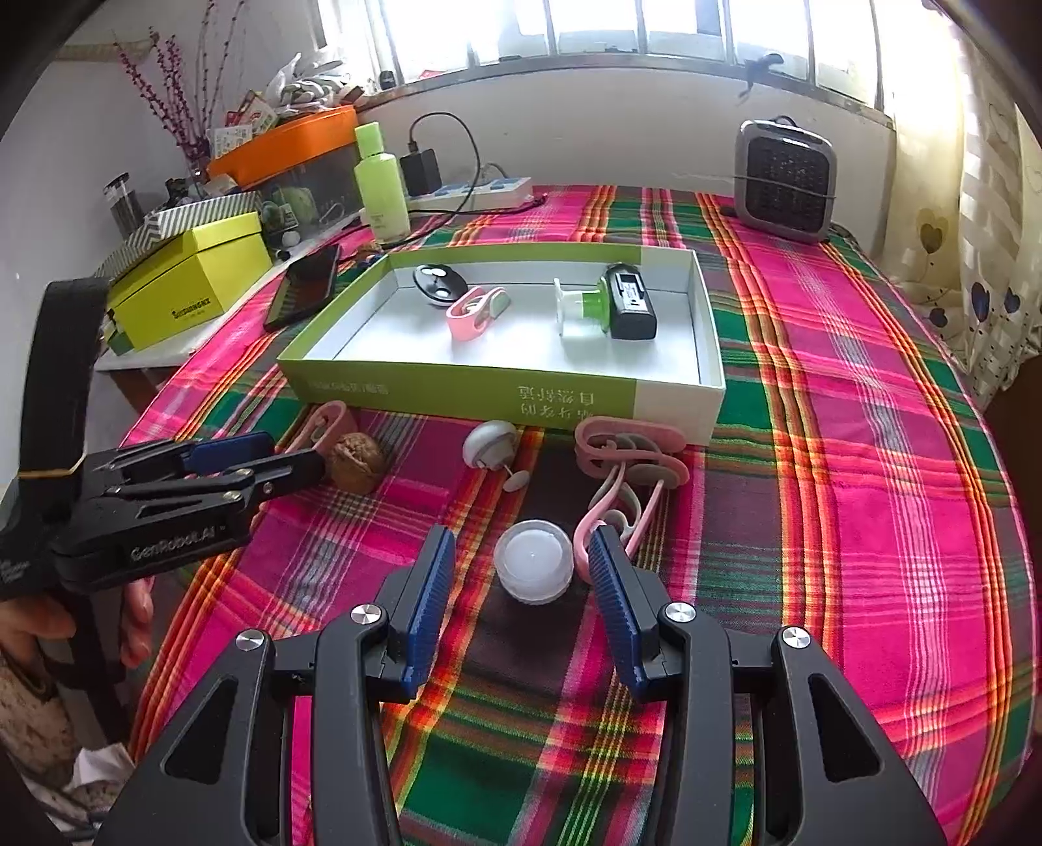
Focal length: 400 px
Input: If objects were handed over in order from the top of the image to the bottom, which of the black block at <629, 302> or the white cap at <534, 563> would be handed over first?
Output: the black block
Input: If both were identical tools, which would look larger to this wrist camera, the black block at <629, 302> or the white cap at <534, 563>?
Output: the white cap
